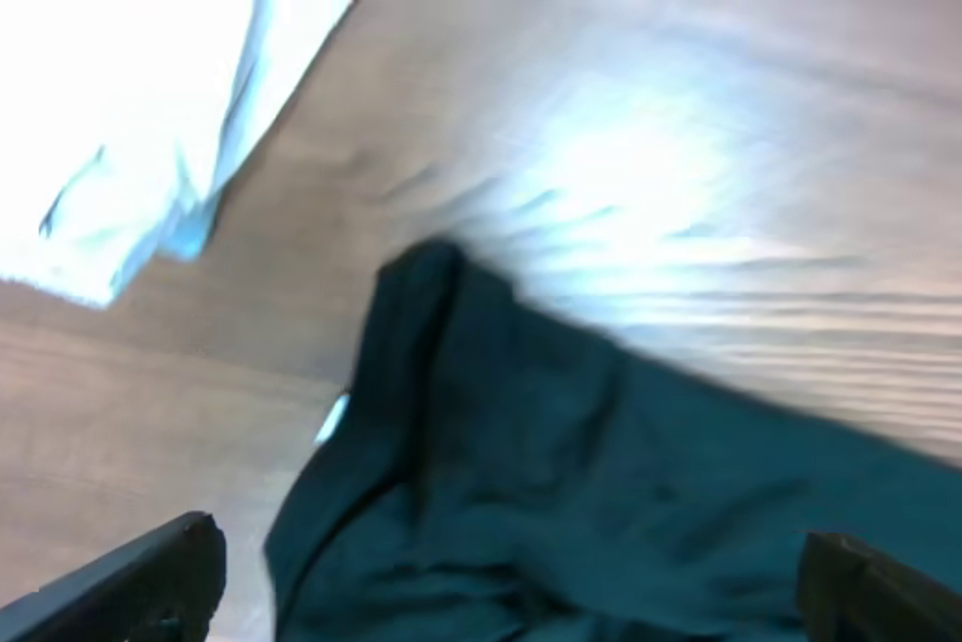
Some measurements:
Should a planner that only sees the left half of the picture be able to grasp the cloth near <102, 108>?
Answer: yes
Measuring sideways from the cloth near <102, 108>, which edge of the frame, right or left, could a ruler reach in the shortest distance?
Answer: left
